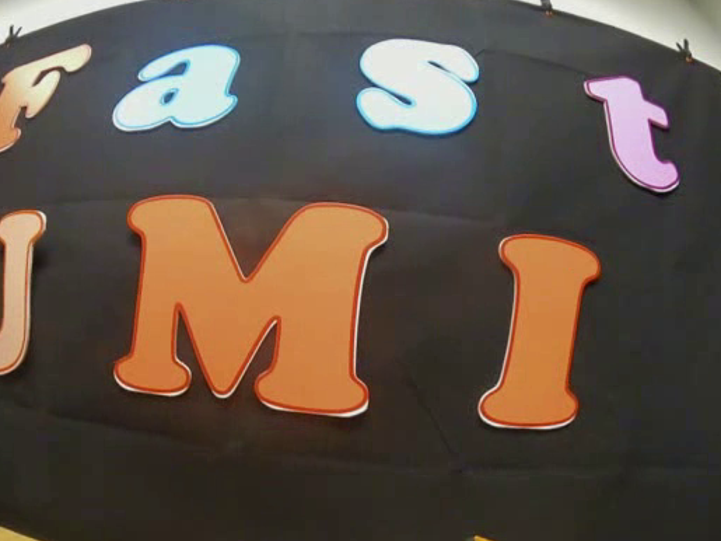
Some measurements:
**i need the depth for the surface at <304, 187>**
23.2 in from the camera.

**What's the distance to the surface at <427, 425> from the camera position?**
About 21.6 in from the camera.

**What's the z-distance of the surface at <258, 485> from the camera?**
It's about 21.2 in away.

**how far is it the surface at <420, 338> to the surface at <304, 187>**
Straight line: 10.7 in.

